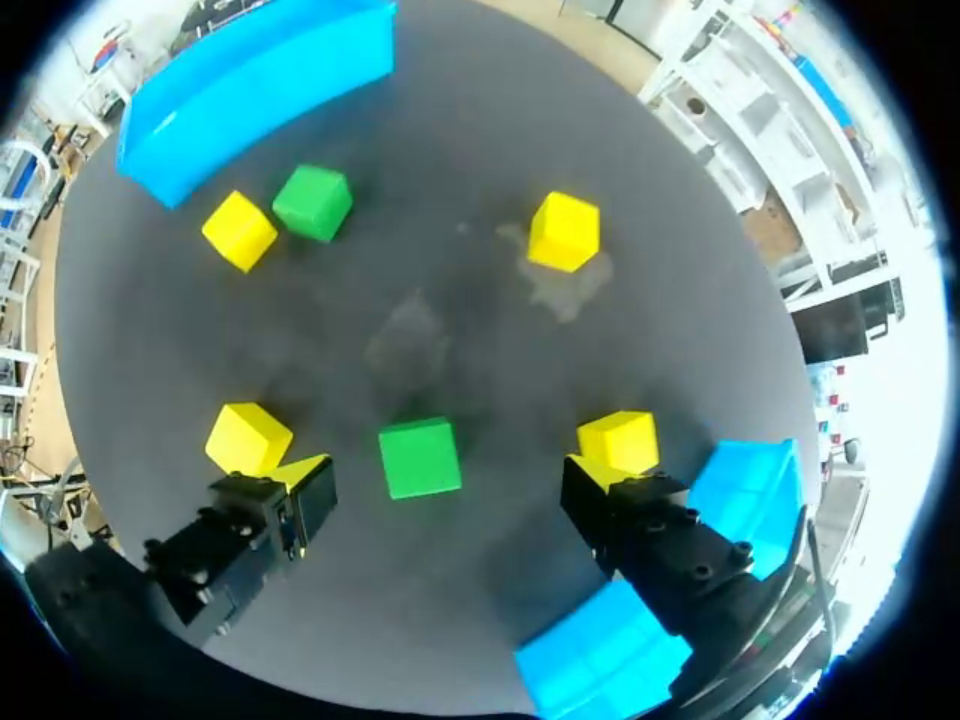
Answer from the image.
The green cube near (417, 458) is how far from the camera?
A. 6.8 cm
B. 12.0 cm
B. 12.0 cm
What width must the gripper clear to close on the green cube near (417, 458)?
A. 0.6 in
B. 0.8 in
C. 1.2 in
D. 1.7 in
C. 1.2 in
